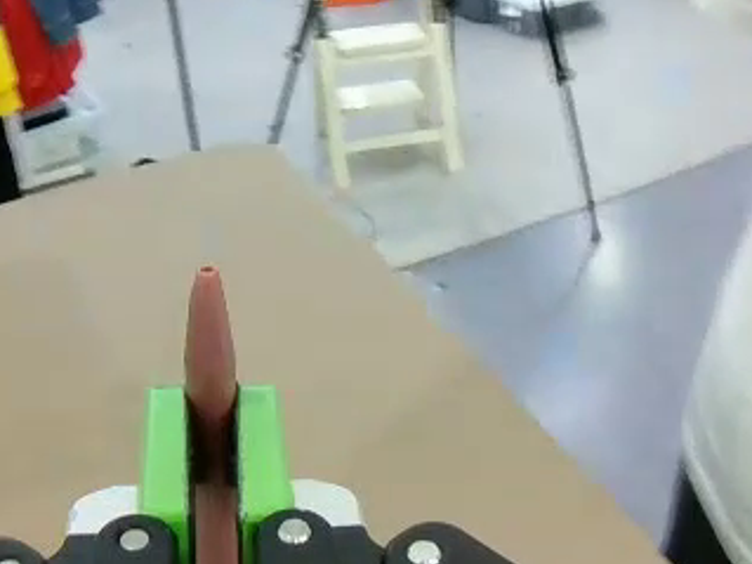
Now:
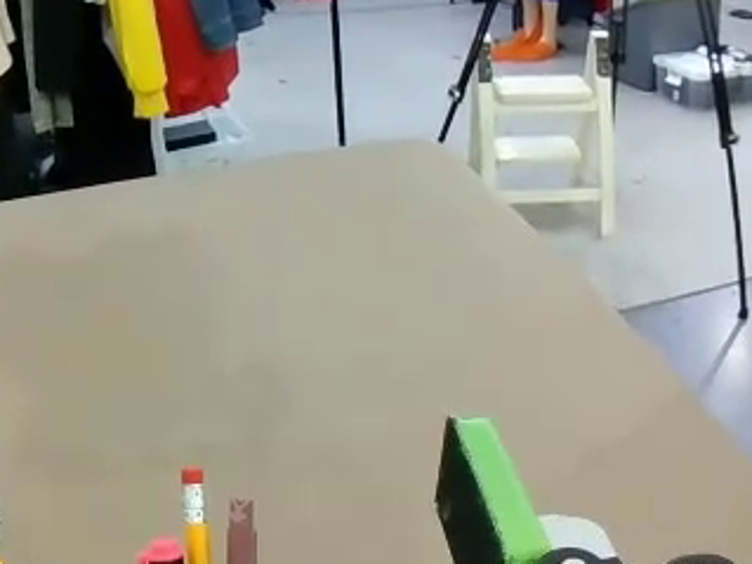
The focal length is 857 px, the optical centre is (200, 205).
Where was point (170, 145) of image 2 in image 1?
[26, 126]
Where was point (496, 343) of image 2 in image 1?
[323, 334]
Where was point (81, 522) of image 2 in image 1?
[2, 529]
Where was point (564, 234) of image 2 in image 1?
[413, 174]
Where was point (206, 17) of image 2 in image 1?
[46, 16]
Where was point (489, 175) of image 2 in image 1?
[335, 128]
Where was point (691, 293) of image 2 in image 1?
[540, 222]
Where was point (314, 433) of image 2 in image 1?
hidden
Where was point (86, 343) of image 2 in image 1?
out of view
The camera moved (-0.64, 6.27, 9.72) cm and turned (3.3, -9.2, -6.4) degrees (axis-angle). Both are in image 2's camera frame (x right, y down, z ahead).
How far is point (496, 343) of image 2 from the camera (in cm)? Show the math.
Match in image 1: (323, 334)
Lens distortion: too large to triangulate
Estimated depth ≈ 52.3 cm
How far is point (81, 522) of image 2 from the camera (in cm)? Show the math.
Match in image 1: (2, 529)
Lens distortion: too large to triangulate
Estimated depth ≈ 42.8 cm
